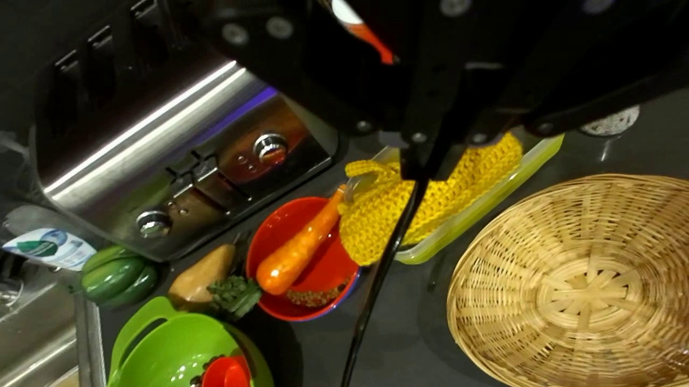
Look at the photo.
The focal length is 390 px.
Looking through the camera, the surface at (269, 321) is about 18.4 inches away.
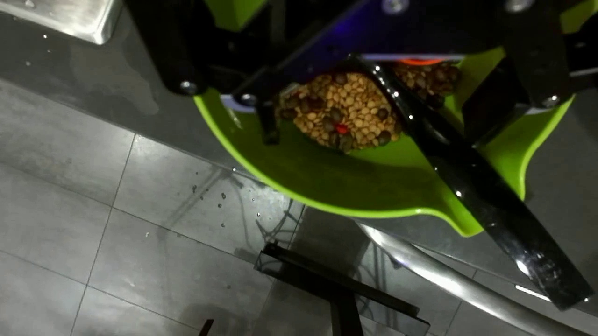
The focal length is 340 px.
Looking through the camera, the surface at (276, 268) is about 42.3 inches away.
